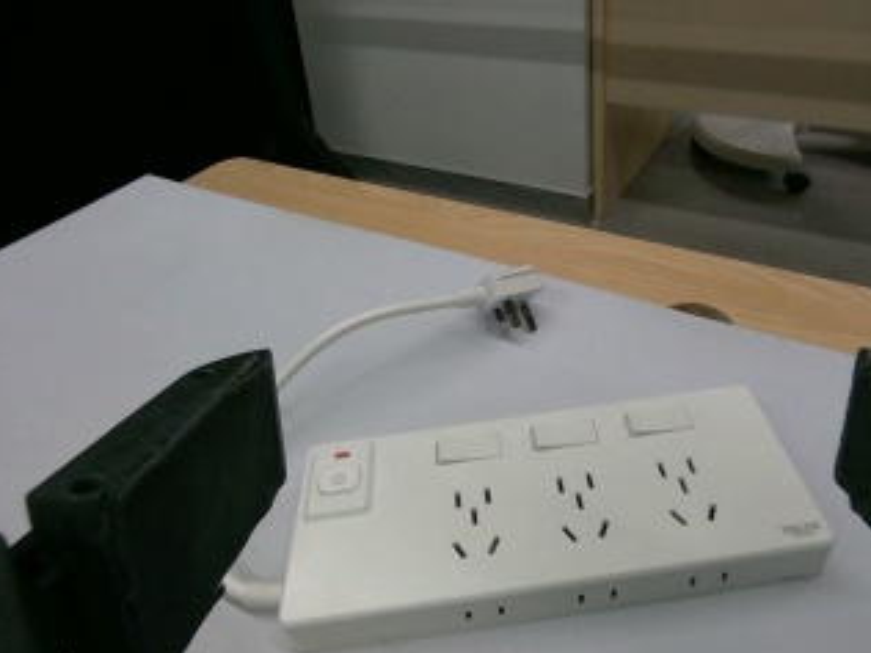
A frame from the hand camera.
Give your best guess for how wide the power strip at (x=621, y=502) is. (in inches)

Approximately 3.4 inches.

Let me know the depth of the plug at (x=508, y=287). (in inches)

Approximately 13.8 inches.

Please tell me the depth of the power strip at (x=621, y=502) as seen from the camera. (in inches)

Approximately 9.6 inches.

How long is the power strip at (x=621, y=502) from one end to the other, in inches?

Approximately 8.3 inches.

